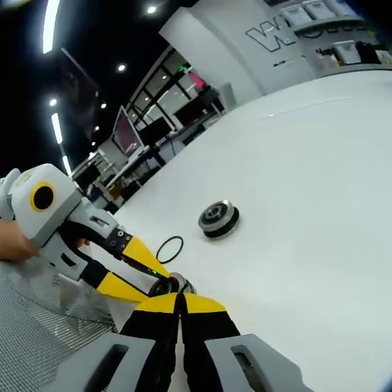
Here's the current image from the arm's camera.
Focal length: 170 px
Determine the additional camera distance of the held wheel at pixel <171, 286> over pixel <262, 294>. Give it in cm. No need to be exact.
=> 3 centimeters.
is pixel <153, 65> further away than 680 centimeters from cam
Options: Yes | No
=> No
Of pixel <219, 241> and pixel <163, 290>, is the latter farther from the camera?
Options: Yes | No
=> No
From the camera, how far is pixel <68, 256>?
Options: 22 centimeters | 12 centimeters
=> 12 centimeters
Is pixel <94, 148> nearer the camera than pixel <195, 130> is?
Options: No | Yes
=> No
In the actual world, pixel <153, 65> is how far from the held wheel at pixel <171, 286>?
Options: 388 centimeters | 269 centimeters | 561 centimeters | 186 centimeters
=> 388 centimeters
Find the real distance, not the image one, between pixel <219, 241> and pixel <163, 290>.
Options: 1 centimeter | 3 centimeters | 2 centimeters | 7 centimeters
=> 7 centimeters
